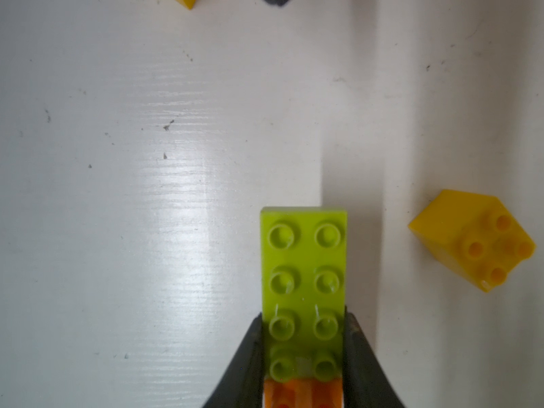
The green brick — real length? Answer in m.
0.059
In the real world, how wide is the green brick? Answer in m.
0.029
